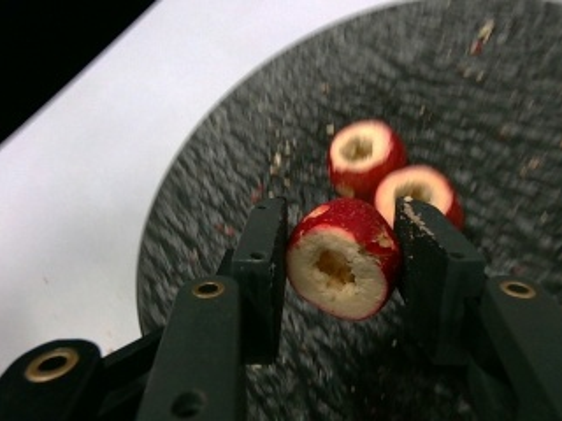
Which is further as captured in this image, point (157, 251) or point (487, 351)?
point (157, 251)

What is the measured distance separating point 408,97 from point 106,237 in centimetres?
19.5

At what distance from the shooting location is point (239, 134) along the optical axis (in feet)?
0.675

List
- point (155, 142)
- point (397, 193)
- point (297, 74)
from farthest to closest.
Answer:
point (155, 142) → point (297, 74) → point (397, 193)

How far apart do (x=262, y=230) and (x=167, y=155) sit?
0.637 feet

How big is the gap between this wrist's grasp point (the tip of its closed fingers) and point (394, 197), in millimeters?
24

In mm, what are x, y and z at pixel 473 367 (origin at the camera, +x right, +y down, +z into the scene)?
(35, 29, 67)

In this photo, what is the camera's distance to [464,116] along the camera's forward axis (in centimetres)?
14.7

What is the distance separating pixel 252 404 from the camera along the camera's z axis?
120 mm

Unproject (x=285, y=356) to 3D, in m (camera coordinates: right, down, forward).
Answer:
(0.002, 0.049, 0.128)

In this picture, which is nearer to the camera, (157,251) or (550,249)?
(550,249)

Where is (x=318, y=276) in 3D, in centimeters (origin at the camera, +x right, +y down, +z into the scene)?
(1.0, 1.6, 9.5)

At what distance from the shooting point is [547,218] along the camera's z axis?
11.0 centimetres

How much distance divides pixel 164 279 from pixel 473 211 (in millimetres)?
127

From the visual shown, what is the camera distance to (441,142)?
14.7 cm

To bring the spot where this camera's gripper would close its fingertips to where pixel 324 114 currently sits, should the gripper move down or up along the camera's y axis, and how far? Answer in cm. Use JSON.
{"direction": "up", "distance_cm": 5.4}

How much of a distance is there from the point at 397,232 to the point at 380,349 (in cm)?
4.2

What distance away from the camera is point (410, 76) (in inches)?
6.77

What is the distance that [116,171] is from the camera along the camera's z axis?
0.285 metres

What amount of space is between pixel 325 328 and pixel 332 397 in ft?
0.075

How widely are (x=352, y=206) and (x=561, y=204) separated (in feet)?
0.229

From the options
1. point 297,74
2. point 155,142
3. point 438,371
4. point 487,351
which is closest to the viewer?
point 487,351

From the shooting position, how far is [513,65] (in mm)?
142

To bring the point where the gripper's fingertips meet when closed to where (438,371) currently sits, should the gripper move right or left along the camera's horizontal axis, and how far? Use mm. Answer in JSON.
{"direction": "right", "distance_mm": 25}

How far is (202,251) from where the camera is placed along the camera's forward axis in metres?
0.174

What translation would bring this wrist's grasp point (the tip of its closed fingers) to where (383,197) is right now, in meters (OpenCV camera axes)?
(0.016, -0.011, 0.013)

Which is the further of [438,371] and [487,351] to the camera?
[438,371]
